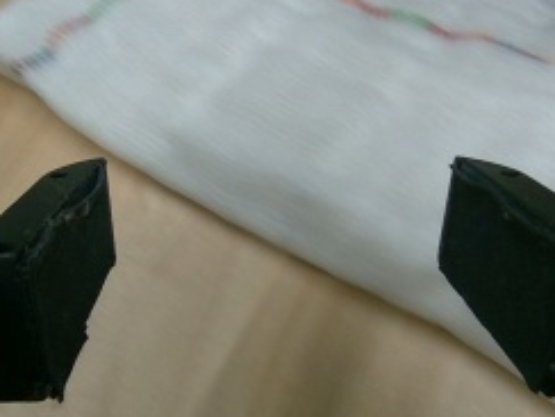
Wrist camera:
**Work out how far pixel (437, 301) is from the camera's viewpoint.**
It's roughly 14.0 cm from the lens.

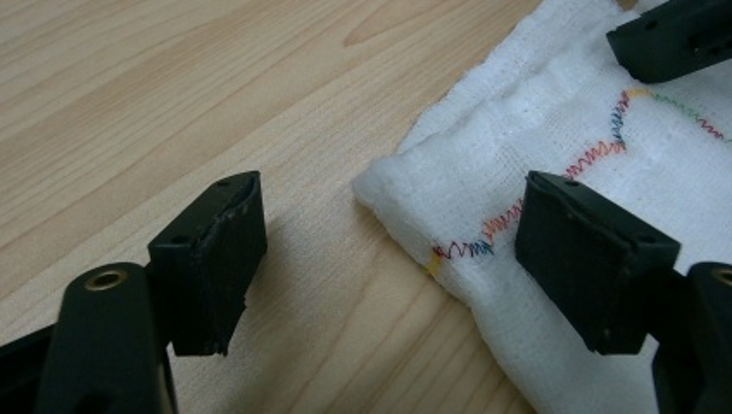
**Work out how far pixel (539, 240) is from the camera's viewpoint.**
It's roughly 7.9 cm from the lens.

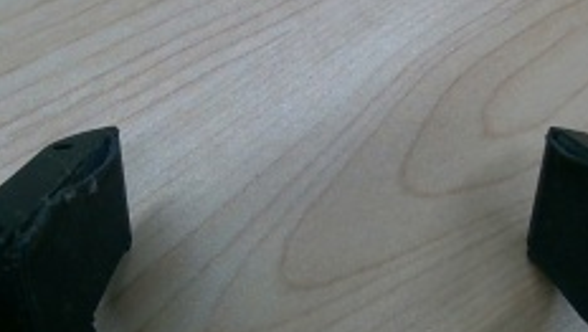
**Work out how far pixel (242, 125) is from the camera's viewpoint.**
It's roughly 11.1 cm from the lens.

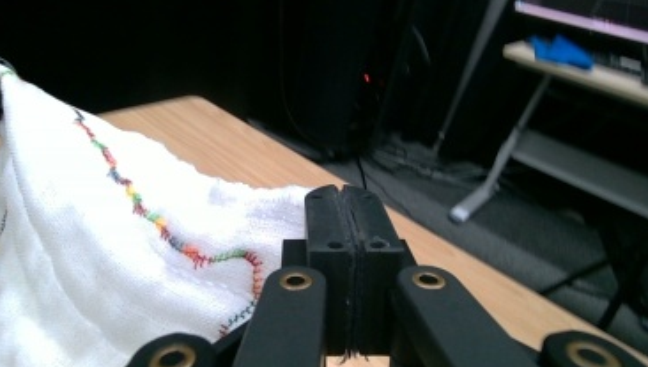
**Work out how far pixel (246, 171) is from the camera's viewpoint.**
It's roughly 55.6 cm from the lens.

